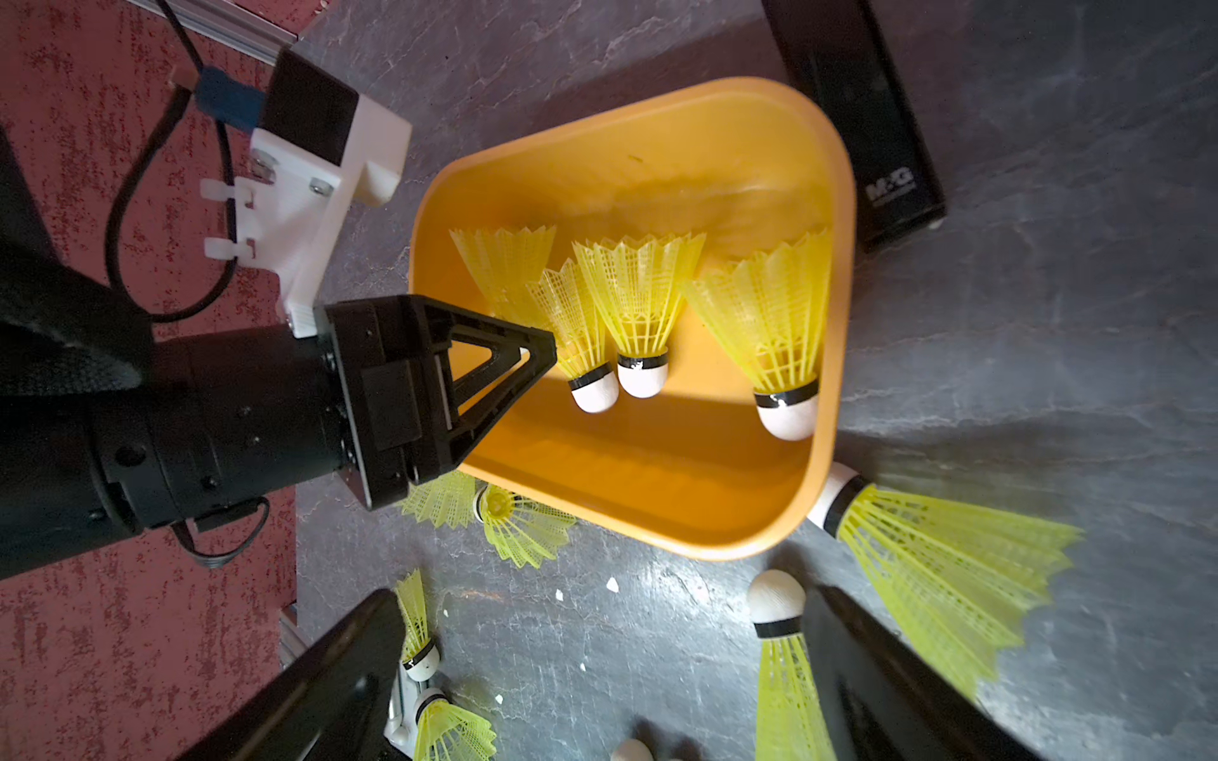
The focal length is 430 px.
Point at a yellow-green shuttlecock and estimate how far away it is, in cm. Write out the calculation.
Location: (526, 527)
Endpoints: (475, 513), (559, 547)
Span in pixels = √((559 - 475)² + (547 - 513)²) = 91 px
Physical span ≈ 6.1 cm
Depth = focal length × physical span / span in pixels = 430 × 6.1 / 91 = 28.8 cm
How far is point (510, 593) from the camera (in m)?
0.323
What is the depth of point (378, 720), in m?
0.086
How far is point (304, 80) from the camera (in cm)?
14.9
